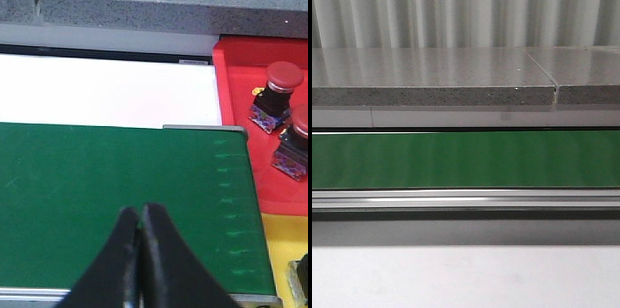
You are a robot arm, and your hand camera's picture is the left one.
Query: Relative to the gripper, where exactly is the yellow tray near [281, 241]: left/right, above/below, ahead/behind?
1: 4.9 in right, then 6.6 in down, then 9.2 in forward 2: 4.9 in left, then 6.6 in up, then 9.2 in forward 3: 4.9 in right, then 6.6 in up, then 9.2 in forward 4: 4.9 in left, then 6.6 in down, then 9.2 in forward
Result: 1: 4.9 in right, then 6.6 in down, then 9.2 in forward
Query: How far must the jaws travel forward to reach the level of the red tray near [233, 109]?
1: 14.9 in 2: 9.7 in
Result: 1: 14.9 in
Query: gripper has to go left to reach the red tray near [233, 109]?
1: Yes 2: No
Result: 2: No
